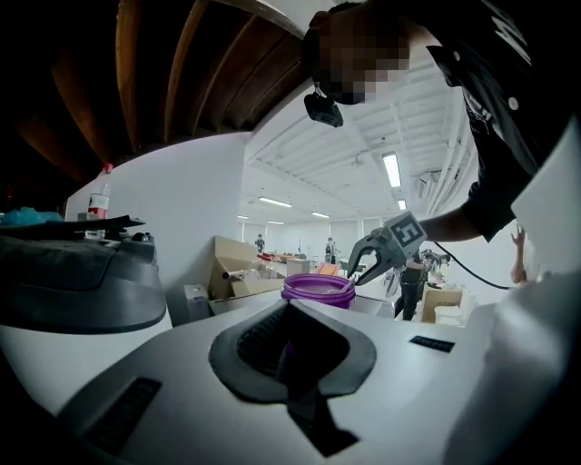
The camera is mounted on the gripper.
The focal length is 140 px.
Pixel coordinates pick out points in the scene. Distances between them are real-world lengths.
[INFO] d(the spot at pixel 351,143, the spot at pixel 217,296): 2.47 m
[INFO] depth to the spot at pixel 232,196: 1.47 m
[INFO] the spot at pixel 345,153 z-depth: 1.99 m
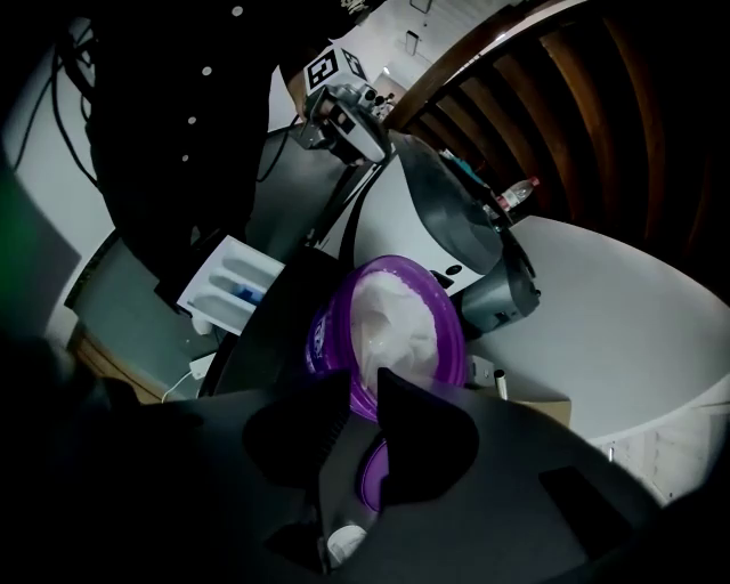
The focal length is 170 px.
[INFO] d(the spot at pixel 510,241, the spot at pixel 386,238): 0.76 m
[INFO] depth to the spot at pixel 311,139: 0.22 m
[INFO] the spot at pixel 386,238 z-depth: 0.48 m
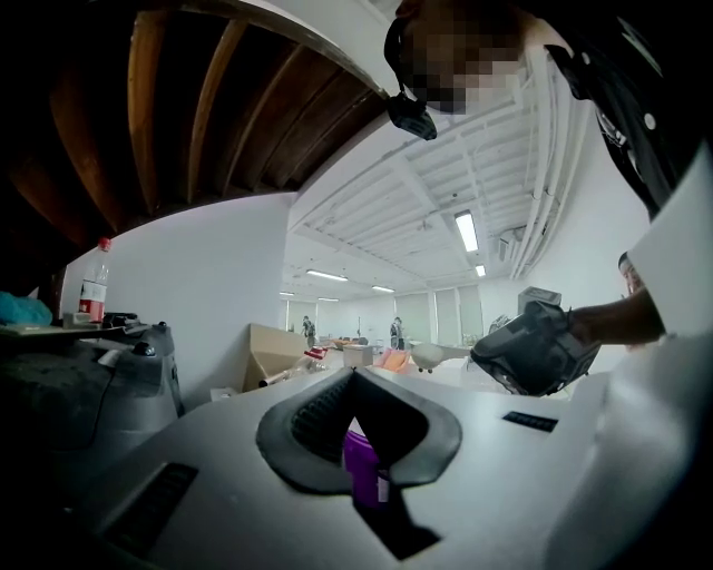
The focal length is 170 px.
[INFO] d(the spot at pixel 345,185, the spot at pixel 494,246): 3.26 m
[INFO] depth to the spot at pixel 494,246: 2.81 m
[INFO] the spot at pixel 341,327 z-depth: 5.25 m
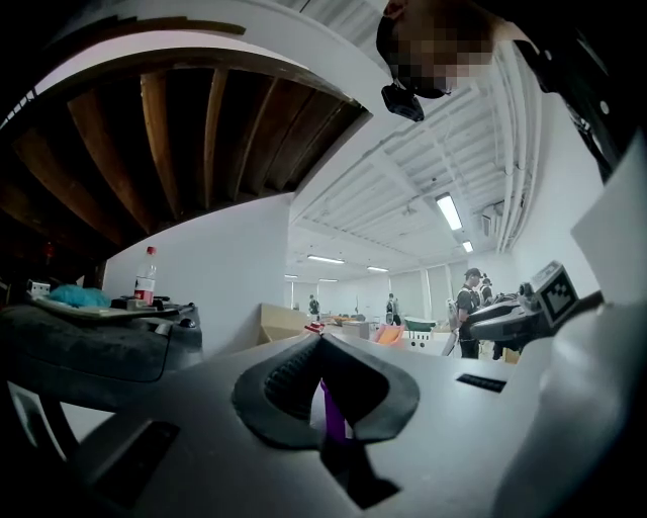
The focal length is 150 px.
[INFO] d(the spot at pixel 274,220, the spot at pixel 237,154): 0.87 m
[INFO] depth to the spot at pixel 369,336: 4.40 m
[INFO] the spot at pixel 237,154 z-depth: 0.84 m
